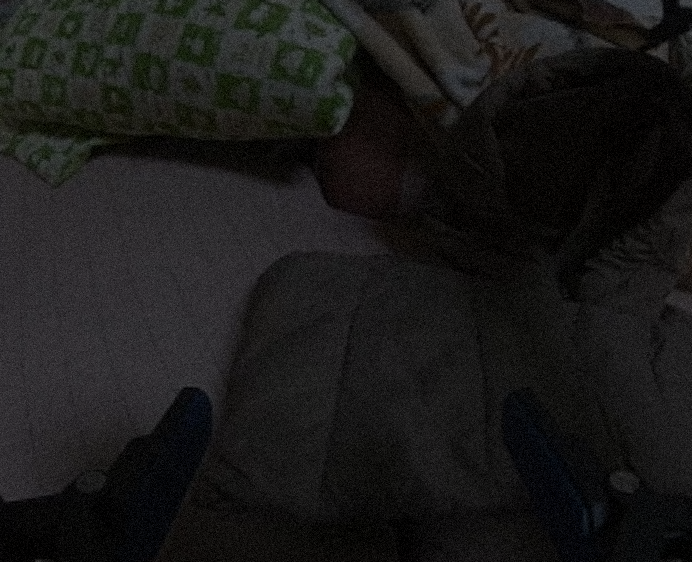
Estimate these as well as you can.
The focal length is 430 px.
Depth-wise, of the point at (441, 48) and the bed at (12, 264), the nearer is the bed at (12, 264).
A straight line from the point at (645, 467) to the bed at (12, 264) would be 0.492 metres long.
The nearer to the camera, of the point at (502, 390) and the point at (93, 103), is the point at (502, 390).
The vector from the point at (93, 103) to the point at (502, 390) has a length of 0.461 metres.
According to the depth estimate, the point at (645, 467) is 0.166 metres from the camera.
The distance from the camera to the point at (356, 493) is 0.163 metres.
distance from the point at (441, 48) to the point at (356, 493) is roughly 0.383 metres
